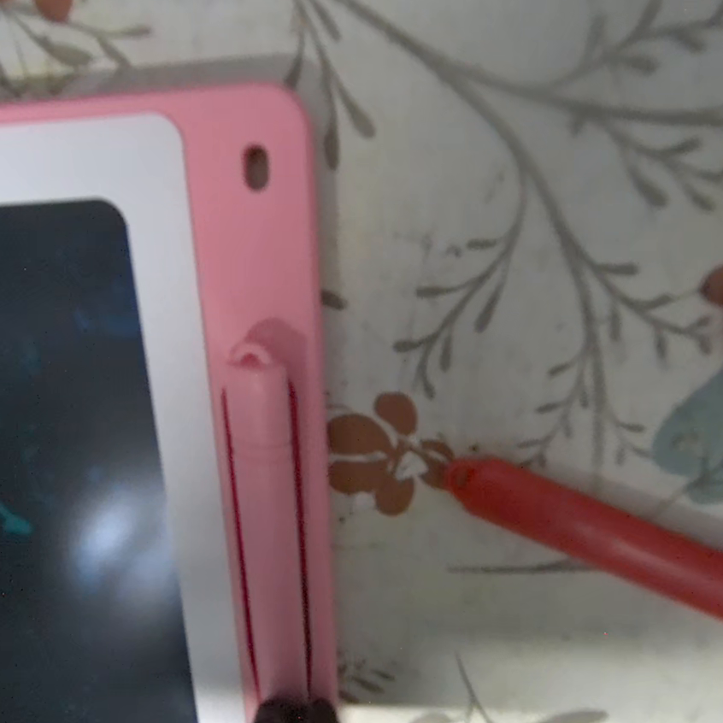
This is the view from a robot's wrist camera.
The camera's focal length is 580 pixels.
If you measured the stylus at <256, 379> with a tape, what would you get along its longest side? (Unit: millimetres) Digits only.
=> 55
